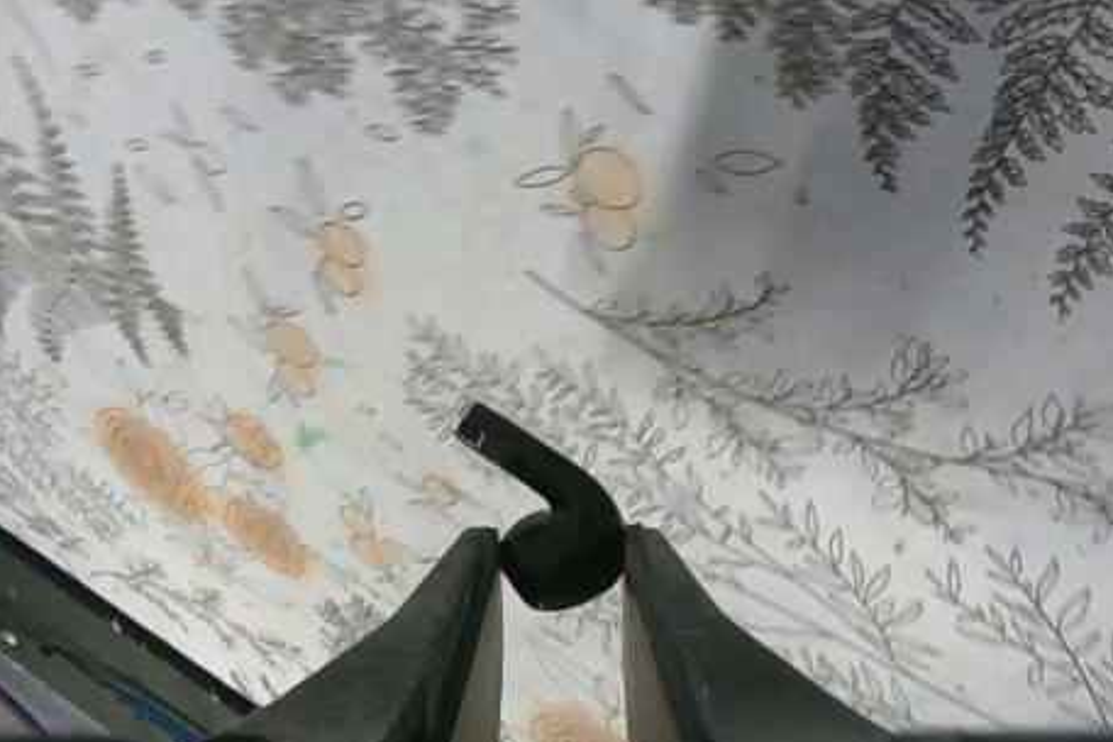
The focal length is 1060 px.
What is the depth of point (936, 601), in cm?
16.7
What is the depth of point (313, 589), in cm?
28.7
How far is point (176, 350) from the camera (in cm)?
24.6
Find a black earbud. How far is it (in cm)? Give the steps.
Position in the image: (562, 547)
Opposite edges: (523, 431), (581, 602)
Span in the image = √((581 - 523)² + (602 - 431)²) = 181 px
Physical span ≈ 2.5 cm
Distance from the camera = focal length · physical span / span in the image = 1060 · 2.5 / 181 = 14.6 cm
